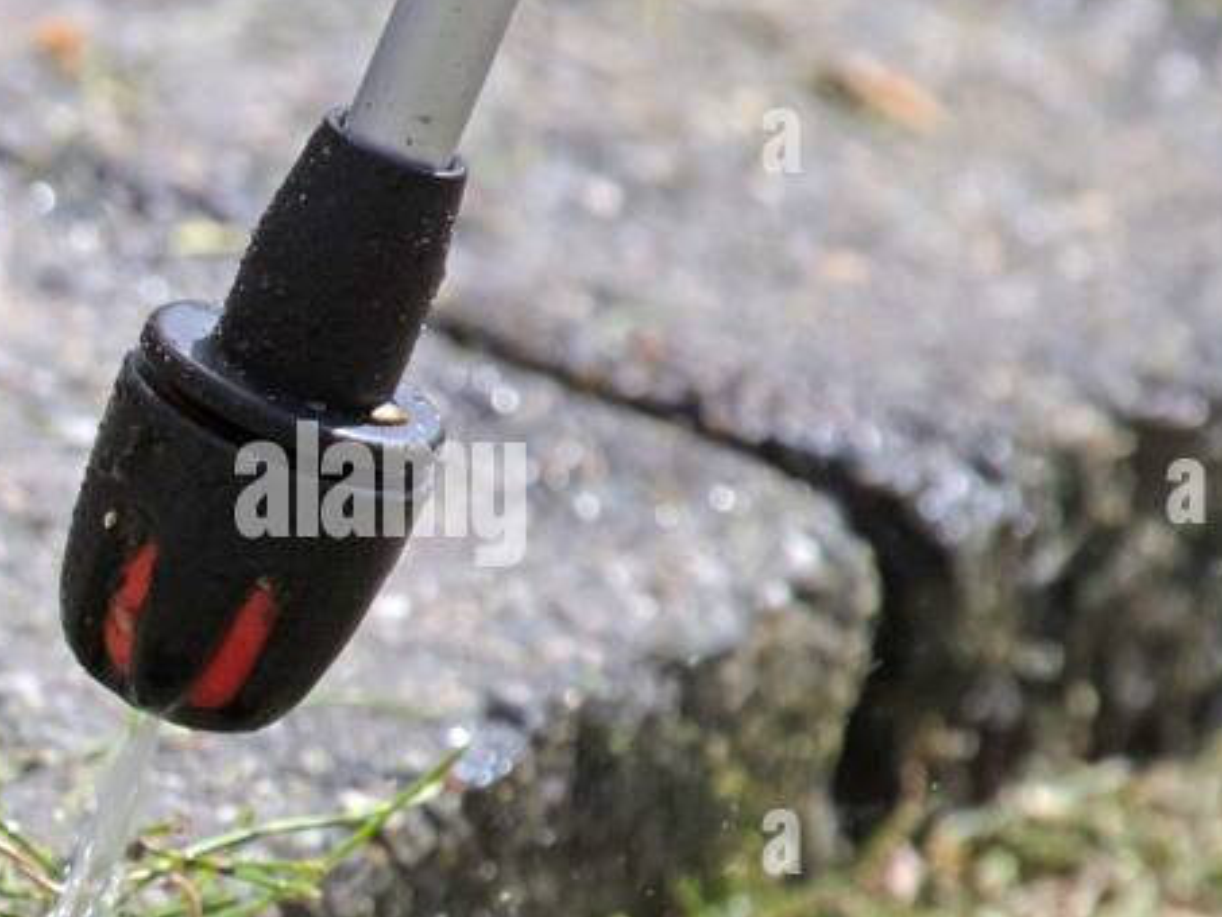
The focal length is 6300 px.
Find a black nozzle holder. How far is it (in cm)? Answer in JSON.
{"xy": [271, 449], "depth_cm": 55.3}
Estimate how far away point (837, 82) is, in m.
0.83
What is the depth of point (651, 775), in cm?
70.1
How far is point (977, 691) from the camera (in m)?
0.75
